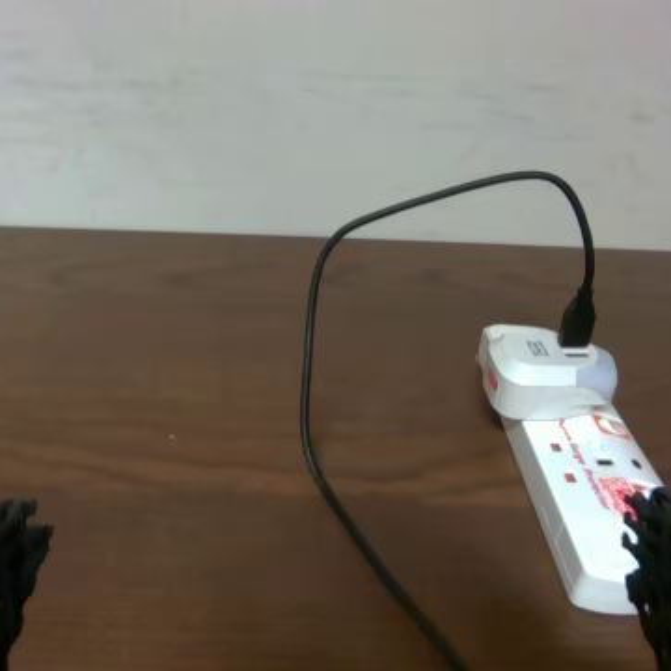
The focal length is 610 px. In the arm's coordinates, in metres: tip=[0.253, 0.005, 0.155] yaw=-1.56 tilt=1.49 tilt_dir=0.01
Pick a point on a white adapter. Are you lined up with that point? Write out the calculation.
White adapter: at (547, 383)
Going straight down, the gripper lands: below the image
Error right in the image ≈ 0.124 m
Error up in the image ≈ 0.213 m
Image right, in the arm's axes = (cos(yaw), sin(yaw)) = (cos(-1.56), sin(-1.56)) = (0.011, -1.000)
Image up, in the arm's axes = (-sin(yaw), cos(yaw)) = (1.000, 0.011)
Move = error right × image right + error up × image up = 0.124 × (0.011, -1.000) + 0.213 × (1.000, 0.011) = (0.214, -0.122) m
New position = tip + move = (0.253, 0.005) + (0.214, -0.122) = (0.467, -0.117) m
Length of the move = √(0.214² + (-0.122)²) = 0.246 m
Lined up (within 0.02 m)? 0.246 ≥ 0.02, so no
